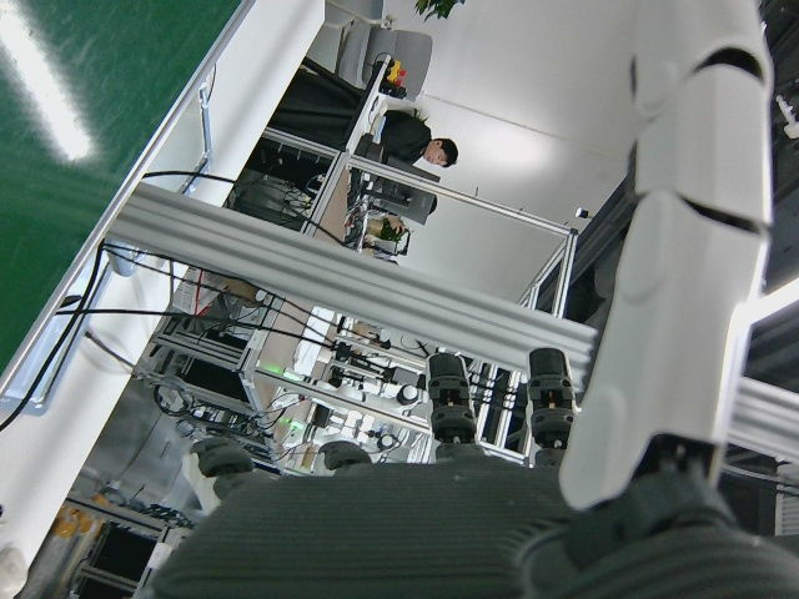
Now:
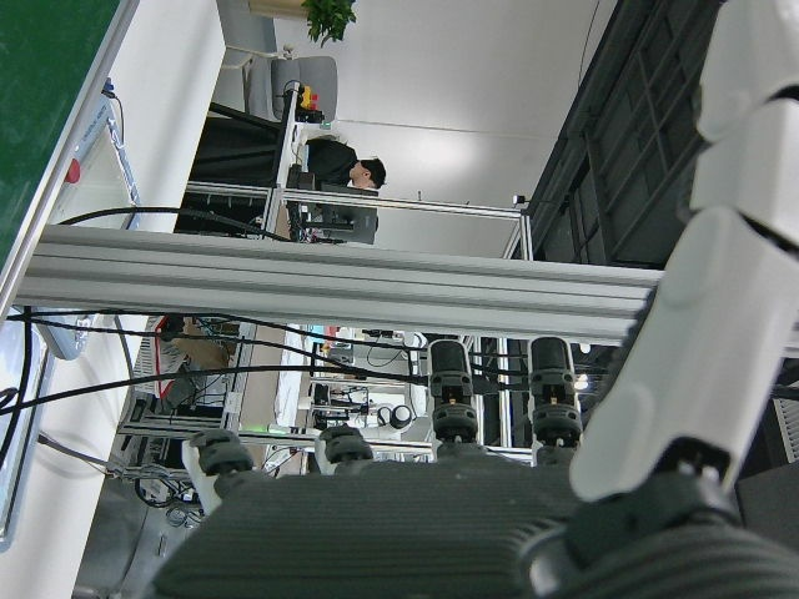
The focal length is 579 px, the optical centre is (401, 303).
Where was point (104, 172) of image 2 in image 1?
[187, 127]
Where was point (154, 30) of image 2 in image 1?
[260, 2]
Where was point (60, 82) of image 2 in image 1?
[162, 97]
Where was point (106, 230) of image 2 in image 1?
[174, 193]
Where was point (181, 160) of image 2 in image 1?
[258, 118]
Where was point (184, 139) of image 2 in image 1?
[265, 99]
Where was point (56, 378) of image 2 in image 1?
[109, 288]
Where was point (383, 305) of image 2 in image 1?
[368, 304]
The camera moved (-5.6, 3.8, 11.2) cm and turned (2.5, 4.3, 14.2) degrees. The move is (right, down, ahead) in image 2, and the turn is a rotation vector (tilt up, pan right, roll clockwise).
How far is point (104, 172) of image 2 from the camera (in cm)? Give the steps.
Same point in image 1: (187, 127)
Lens distortion: small
Corrected for the turn = (187, 127) rotated by (-2.5, -4.3, -14.2) degrees = (104, 213)
Shift in y = 213 - 172 = 41 px
Pixels from centre = 213 - 303 = -90 px
Depth = (focal length * move down - pixels from centre * move ahead) / shift = (579 * 3.8 - (-90) * 11.2) / 41 = (2200.2 - (-1008)) / 41 = 3208.2 / 41 = 78.2 cm
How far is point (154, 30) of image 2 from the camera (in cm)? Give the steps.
Same point in image 1: (260, 2)
Lens distortion: small
Corrected for the turn = (260, 2) rotated by (-2.5, -4.3, -14.2) degrees = (149, 75)
Shift in y = 75 - 30 = 45 px
Pixels from centre = 75 - 303 = -228 px
Depth = (focal length * move down - pixels from centre * move ahead) / shift = (579 * 3.8 - (-228) * 11.2) / 45 = (2200.2 - (-2553.6)) / 45 = 4753.8 / 45 = 105.6 cm
